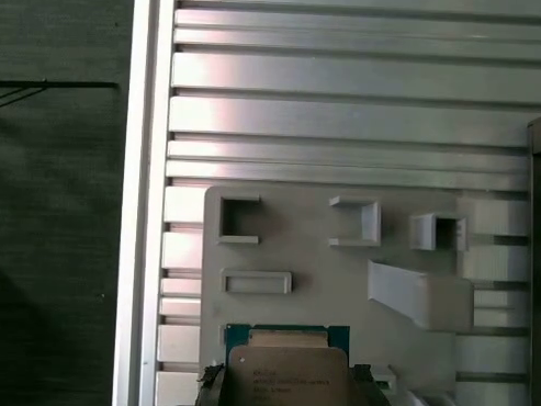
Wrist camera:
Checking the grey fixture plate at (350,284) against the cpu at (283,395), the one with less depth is the cpu.
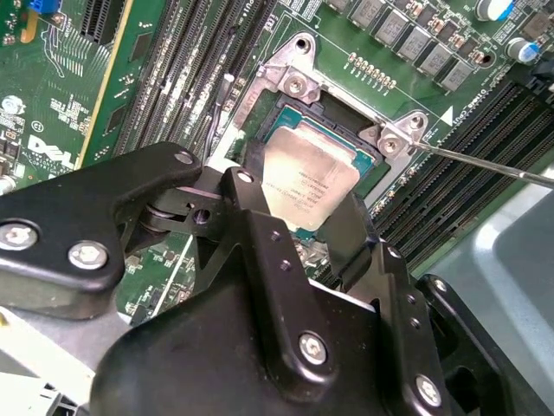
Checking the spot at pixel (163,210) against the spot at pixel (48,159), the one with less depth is the spot at pixel (163,210).
